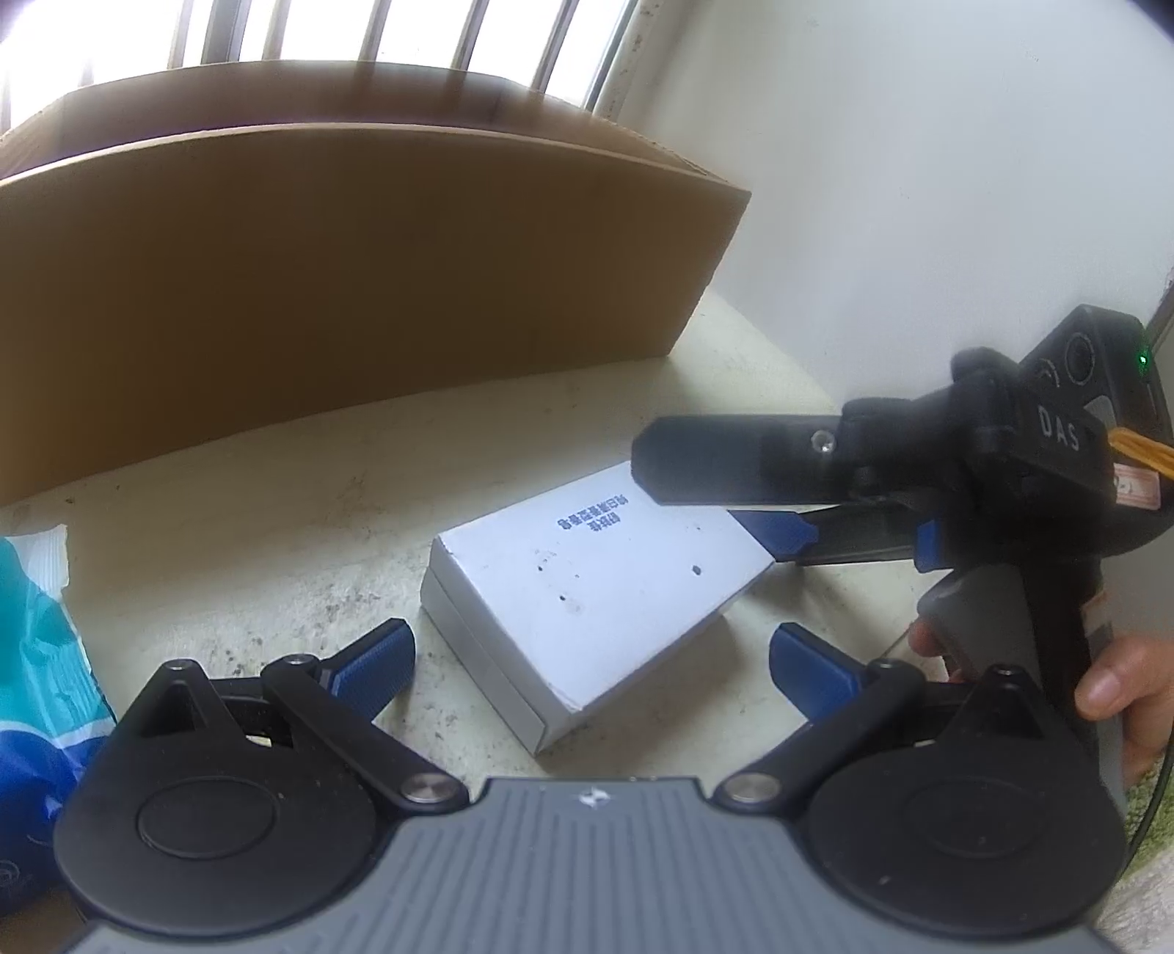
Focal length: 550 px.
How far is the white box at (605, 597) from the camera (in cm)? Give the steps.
Physical size ~ 5.6 cm
Opposite edges: (529, 499), (655, 661)
Size in the image = sqrt((655 - 529)**2 + (661 - 499)**2) = 205 px
Distance = focal length * physical size / size in the image = 550 * 5.6 / 205 = 15.0 cm
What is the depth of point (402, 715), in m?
0.14
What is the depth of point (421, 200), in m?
0.16
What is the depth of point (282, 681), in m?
0.08
